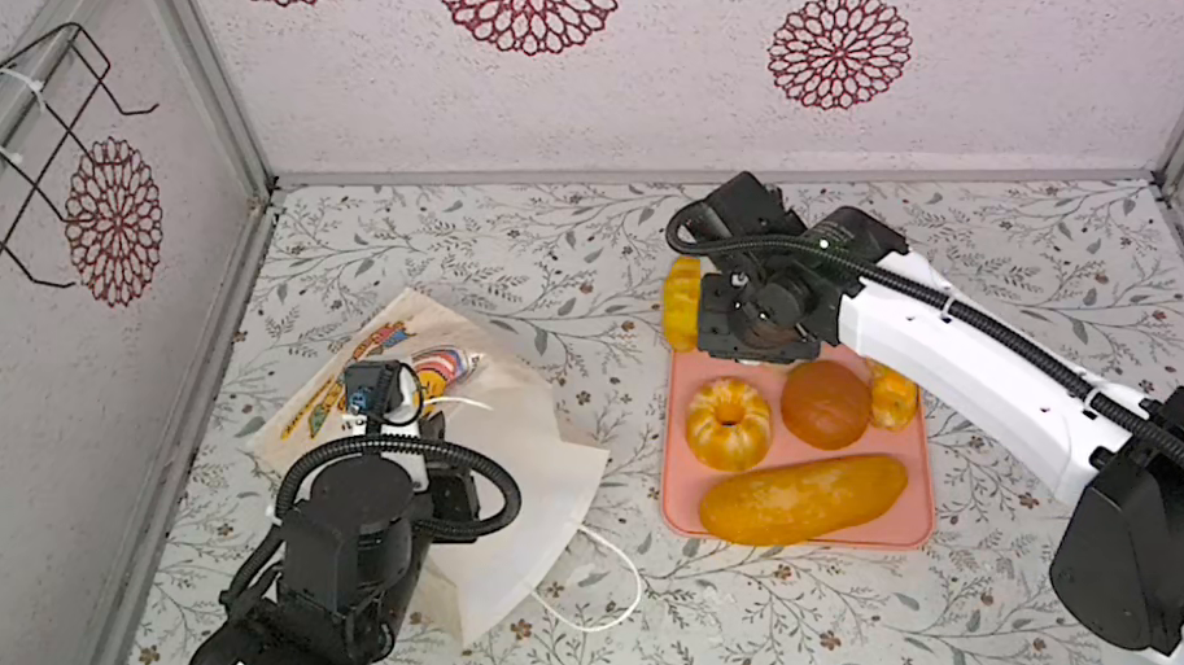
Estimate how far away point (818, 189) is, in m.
1.23
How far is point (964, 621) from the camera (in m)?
0.89
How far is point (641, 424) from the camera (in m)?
1.02
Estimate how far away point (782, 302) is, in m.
0.63
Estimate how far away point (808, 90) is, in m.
1.20
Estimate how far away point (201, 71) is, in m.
1.12
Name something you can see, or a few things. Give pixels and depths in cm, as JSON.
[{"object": "long yellow fake baguette", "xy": [780, 506], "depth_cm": 89.6}]
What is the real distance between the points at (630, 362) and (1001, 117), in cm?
57.3
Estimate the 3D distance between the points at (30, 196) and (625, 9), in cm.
61.2
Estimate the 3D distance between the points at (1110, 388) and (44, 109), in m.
0.84
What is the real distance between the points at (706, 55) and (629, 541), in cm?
56.6
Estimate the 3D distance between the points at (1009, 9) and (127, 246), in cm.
99.2
